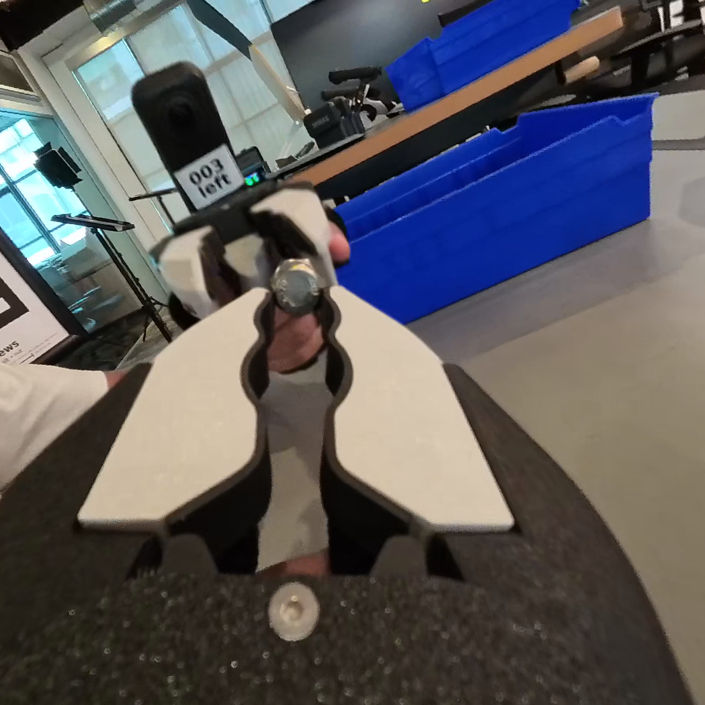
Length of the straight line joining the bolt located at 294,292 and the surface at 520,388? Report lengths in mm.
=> Roughly 207 mm
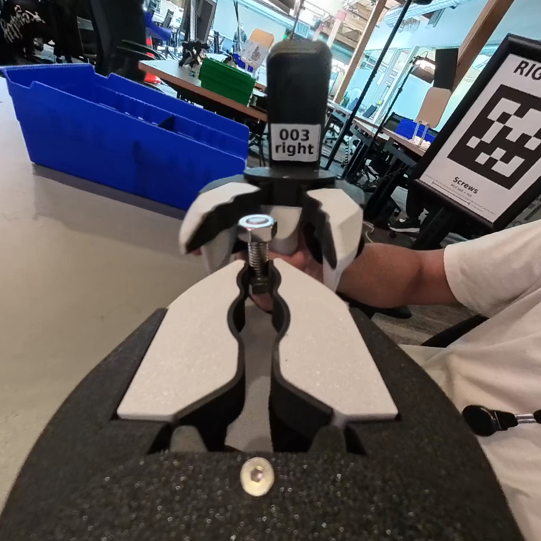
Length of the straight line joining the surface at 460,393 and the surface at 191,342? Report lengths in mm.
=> Roughly 396 mm
